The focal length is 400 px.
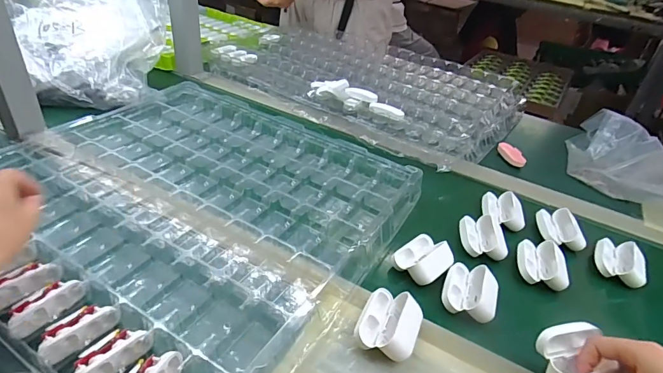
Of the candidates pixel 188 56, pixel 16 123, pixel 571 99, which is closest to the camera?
pixel 16 123

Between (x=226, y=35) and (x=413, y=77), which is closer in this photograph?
(x=413, y=77)

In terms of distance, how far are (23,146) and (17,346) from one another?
0.344 meters

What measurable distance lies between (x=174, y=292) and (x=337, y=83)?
49.0 centimetres

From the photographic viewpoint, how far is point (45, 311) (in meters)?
0.358

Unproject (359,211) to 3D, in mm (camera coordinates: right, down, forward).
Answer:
(37, 33, 529)

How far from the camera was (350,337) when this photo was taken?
373 mm

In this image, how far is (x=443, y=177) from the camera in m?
0.635

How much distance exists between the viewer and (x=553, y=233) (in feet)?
1.734

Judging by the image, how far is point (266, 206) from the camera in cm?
51.0

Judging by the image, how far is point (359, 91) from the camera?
740mm

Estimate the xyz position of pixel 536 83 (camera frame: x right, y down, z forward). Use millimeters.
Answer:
(964, -484, 1904)

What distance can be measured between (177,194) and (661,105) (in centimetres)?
262.7

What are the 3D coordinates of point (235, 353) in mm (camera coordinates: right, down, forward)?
(-84, 146, 353)

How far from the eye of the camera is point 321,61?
2.976 ft

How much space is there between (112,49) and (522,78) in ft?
5.861

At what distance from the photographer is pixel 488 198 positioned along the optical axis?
1.884 ft

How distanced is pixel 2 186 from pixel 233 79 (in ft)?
1.874

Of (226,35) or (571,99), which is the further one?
(571,99)

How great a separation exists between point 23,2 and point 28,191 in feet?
1.763

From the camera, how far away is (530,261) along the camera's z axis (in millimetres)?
484

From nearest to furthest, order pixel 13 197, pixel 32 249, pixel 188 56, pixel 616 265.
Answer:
pixel 13 197
pixel 32 249
pixel 616 265
pixel 188 56

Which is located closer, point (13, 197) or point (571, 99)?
point (13, 197)
